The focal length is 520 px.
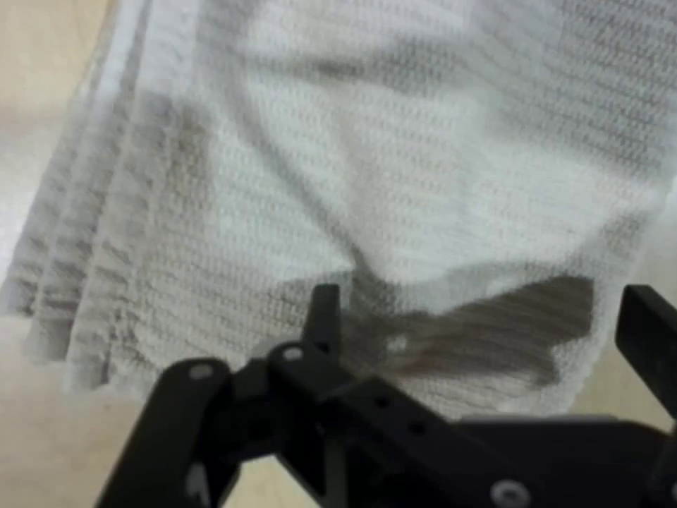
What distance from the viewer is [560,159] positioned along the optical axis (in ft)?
0.541

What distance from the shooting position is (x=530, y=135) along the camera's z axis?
0.164 metres

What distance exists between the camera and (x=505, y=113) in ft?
0.529

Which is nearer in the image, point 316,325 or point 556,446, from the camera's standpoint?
point 556,446

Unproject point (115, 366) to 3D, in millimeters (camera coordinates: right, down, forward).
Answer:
(-69, 35, 168)

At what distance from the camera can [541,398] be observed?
175mm

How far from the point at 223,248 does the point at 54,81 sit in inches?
2.87

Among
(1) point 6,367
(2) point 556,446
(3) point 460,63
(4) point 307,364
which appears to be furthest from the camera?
(1) point 6,367

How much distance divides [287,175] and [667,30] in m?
0.128

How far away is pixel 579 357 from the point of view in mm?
174

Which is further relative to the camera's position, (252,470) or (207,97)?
(252,470)

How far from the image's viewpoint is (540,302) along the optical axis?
0.560 ft

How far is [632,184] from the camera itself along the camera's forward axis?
0.166 meters

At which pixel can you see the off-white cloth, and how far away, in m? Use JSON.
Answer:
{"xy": [425, 177], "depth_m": 0.157}

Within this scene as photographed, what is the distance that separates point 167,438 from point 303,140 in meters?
0.095

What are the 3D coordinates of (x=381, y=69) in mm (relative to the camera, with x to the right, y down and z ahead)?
(13, -55, 153)

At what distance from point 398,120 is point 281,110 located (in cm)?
3.5

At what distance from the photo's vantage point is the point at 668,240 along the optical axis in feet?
0.585
